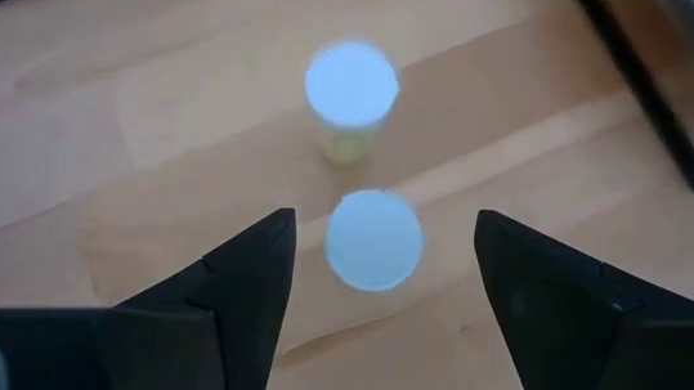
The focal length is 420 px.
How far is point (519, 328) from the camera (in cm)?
8.3
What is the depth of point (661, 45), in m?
0.168
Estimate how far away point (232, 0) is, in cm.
19.0
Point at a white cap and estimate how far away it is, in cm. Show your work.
Position in the image: (374, 247)
Edges: (365, 290), (384, 192)
Size in the image = sqrt((384 - 365)^2 + (290 - 192)^2) = 100 px
True size ≈ 2.6 cm
Depth = focal length * true size / size in the image = 420 * 2.6 / 100 = 10.9 cm
